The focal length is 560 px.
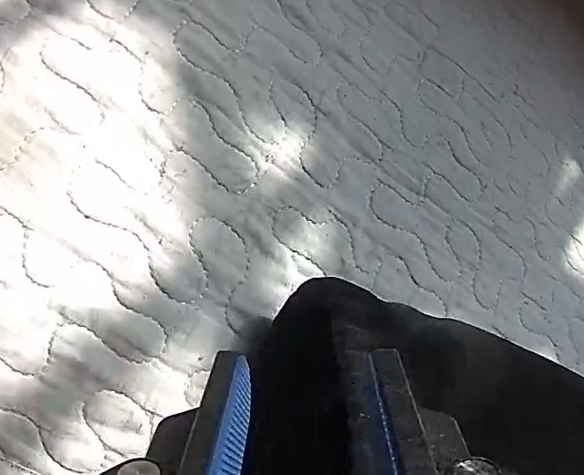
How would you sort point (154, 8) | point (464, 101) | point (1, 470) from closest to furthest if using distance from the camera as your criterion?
1. point (1, 470)
2. point (154, 8)
3. point (464, 101)

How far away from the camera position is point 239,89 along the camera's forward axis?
0.631 feet

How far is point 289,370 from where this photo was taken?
163mm

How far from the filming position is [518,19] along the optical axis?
30.6cm

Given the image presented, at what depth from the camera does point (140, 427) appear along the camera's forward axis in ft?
0.520

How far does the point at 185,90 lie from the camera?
180 millimetres

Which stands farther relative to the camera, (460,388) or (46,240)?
(460,388)

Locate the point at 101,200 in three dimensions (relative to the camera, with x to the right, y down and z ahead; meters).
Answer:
(-0.056, -0.011, 0.159)

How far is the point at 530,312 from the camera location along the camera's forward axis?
0.815 feet

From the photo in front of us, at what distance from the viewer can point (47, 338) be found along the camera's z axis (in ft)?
0.485

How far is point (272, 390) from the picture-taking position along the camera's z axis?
164mm

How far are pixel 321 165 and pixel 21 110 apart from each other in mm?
108

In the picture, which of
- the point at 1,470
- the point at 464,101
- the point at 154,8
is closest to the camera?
the point at 1,470

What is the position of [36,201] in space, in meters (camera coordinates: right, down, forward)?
(-0.073, -0.010, 0.148)

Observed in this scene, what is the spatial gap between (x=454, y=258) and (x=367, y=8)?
0.119 m

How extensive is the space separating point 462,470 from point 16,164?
0.450 feet

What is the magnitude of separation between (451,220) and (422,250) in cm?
2.3

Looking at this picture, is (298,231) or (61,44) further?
(298,231)

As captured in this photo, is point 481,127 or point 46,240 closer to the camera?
point 46,240

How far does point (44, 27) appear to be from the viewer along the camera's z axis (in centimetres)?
15.8

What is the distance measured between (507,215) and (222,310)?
151mm

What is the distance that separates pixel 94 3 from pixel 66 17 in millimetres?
12

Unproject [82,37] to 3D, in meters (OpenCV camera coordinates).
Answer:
(-0.067, -0.063, 0.163)
